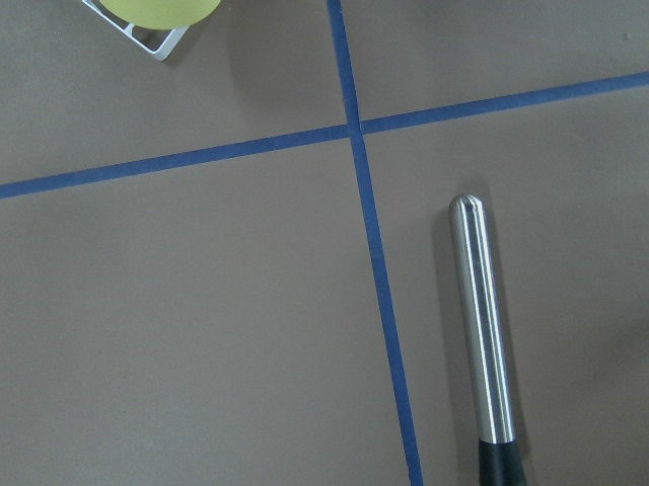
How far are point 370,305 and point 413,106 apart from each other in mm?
147

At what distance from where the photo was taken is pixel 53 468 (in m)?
0.348

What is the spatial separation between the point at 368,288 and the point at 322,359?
6.3 cm

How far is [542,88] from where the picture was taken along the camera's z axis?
0.341m

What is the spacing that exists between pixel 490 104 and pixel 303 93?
5.31 inches

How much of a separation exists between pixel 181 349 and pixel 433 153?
23.3cm

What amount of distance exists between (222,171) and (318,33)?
0.396 feet

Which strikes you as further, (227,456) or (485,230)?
(227,456)

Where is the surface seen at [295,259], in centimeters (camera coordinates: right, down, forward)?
(-2.1, 1.0, 34.4)

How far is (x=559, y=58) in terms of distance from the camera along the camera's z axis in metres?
0.340

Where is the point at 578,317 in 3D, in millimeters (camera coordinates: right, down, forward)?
(186, 53, 346)

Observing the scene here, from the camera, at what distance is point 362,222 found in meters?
0.343

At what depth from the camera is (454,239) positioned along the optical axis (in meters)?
0.333

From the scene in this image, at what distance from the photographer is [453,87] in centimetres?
34.0

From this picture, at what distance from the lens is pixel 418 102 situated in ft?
1.117

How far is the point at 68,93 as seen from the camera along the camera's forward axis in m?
0.339

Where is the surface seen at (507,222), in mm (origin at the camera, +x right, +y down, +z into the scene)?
(133, -17, 344)

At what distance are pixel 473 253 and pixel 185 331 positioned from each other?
214mm

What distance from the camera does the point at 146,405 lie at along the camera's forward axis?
34.7 centimetres
